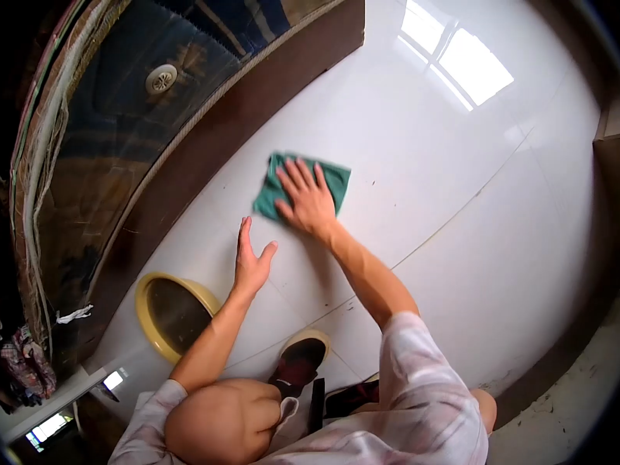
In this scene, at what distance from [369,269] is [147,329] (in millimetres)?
701

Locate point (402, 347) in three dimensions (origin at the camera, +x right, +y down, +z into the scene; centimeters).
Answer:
(13.1, 16.0, 28.6)

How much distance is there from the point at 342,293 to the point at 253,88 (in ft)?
1.637

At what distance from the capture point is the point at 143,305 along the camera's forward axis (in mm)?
576

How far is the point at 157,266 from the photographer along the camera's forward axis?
0.640m

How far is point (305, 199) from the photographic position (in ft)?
1.683

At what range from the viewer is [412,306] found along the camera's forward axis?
0.360 metres

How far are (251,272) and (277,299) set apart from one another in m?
0.220

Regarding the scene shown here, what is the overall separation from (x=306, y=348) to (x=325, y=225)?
33.4 cm

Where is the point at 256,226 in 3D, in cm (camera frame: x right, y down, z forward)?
(-13.1, -1.4, 57.6)

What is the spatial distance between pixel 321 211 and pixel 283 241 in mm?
132

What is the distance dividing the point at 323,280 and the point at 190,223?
0.389 m

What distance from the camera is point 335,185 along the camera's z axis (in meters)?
0.514

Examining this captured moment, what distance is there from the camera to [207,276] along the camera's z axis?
0.592 metres

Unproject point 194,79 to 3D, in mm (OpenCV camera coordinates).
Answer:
(-133, -181, 213)

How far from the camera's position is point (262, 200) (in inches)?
21.66

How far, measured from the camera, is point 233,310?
1.226 ft

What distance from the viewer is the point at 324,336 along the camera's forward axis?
1.860 feet
